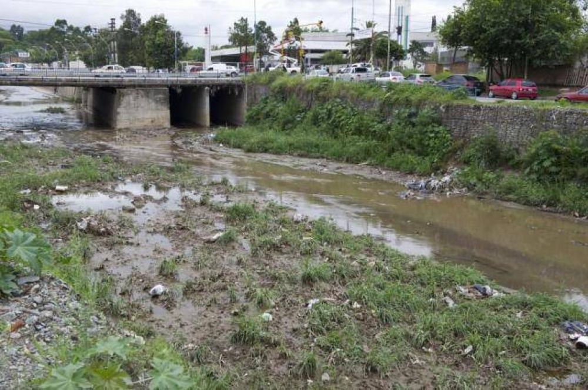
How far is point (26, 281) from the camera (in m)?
7.721
